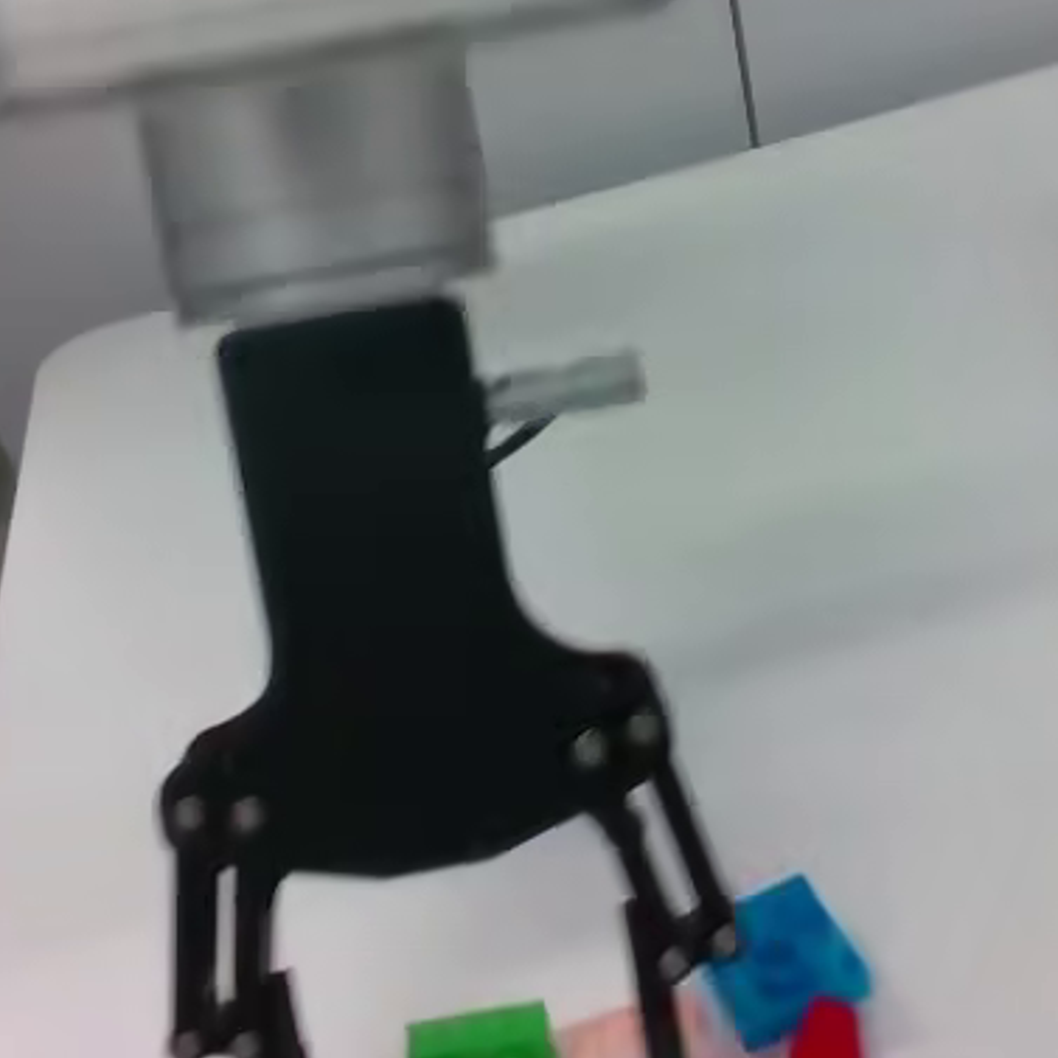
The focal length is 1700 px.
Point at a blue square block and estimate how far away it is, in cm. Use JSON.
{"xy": [795, 961], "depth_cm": 38.1}
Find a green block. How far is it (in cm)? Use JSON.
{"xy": [520, 1034], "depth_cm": 37.8}
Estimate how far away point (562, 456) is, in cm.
59.1
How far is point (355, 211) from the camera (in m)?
0.27
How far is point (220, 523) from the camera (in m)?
0.60
